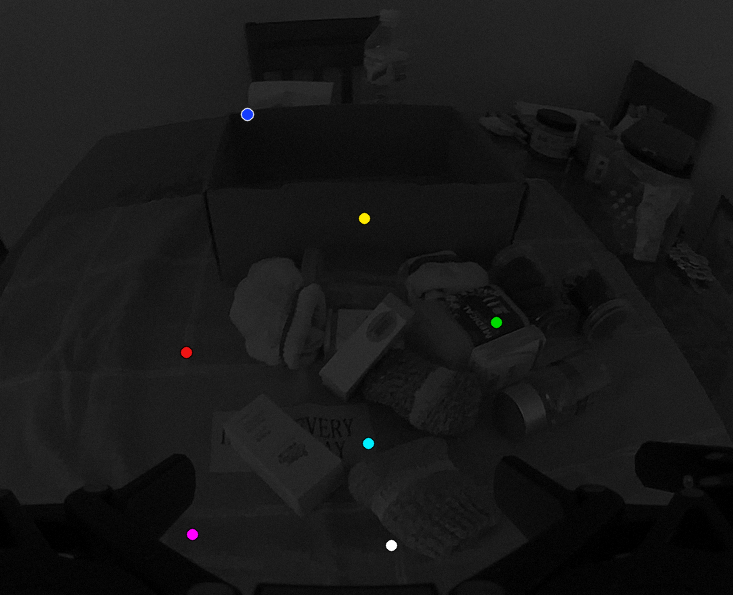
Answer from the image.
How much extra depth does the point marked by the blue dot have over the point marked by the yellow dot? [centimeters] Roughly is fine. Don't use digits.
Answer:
Twelve centimetres.
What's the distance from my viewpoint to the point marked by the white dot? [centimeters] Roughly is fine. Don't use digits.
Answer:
Twenty-five centimetres.
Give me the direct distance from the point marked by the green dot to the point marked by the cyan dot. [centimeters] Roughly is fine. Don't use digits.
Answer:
Fourteen centimetres.
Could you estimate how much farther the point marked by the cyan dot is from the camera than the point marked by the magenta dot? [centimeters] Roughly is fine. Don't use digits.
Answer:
Six centimetres.
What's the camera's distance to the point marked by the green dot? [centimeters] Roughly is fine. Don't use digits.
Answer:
Thirty-five centimetres.
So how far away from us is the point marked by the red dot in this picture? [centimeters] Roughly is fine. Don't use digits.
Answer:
Thirty-seven centimetres.
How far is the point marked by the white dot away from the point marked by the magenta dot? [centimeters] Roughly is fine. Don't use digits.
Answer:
Thirteen centimetres.
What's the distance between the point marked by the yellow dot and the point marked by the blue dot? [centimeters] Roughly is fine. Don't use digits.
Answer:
Twenty-four centimetres.
